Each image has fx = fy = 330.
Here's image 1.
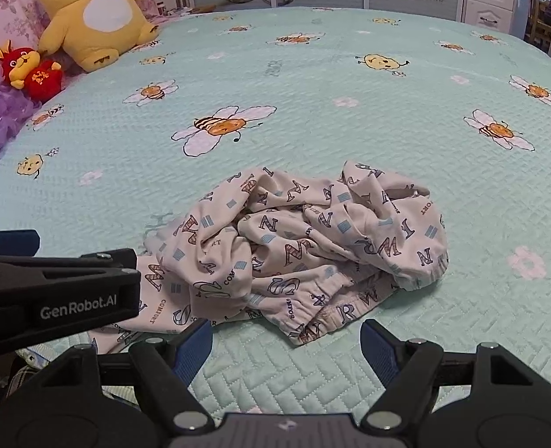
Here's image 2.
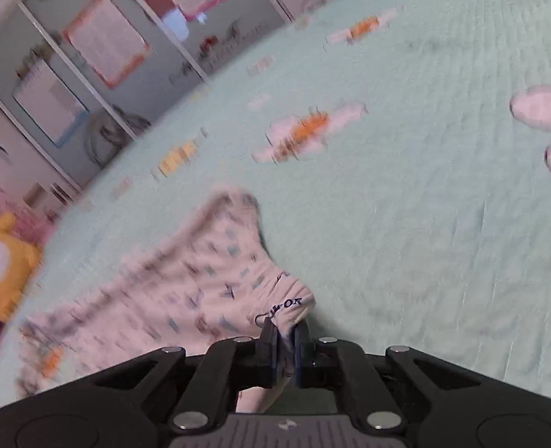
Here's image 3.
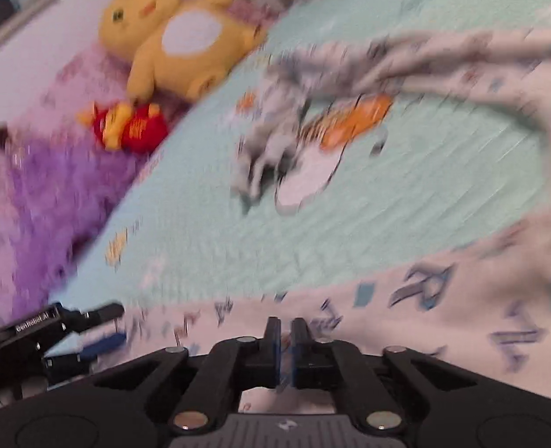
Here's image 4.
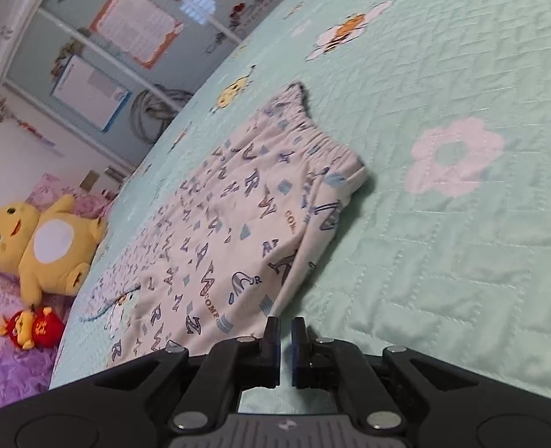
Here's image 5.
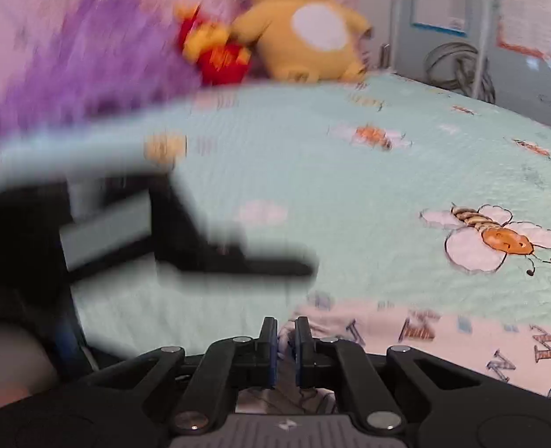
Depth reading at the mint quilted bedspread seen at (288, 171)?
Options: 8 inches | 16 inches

16 inches

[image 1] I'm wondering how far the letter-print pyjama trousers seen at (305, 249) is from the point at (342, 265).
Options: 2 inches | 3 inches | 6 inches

2 inches

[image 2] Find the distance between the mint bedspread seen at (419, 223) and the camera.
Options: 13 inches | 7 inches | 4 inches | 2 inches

7 inches

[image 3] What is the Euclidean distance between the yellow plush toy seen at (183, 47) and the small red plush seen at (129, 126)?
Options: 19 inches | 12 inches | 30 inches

12 inches

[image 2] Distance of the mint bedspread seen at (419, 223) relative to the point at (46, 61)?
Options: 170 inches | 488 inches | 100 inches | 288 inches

100 inches

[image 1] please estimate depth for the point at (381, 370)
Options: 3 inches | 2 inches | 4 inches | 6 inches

4 inches

